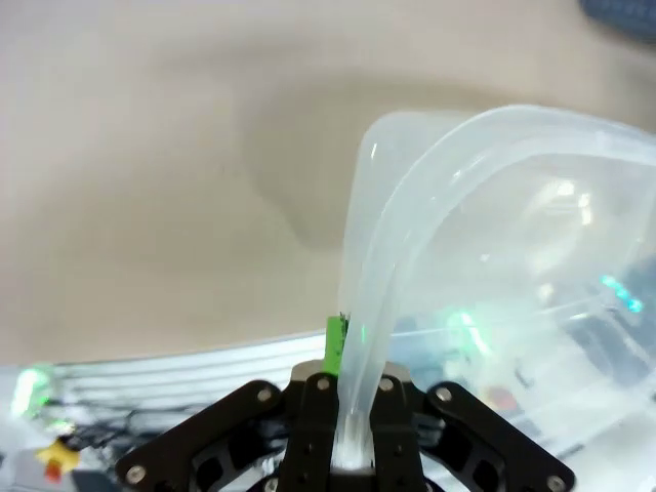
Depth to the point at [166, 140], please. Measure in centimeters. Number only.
20.8

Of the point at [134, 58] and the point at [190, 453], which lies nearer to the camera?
point at [190, 453]

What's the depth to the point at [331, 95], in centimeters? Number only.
21.6

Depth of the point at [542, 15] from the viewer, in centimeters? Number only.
20.4

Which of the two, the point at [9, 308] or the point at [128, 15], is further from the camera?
point at [9, 308]

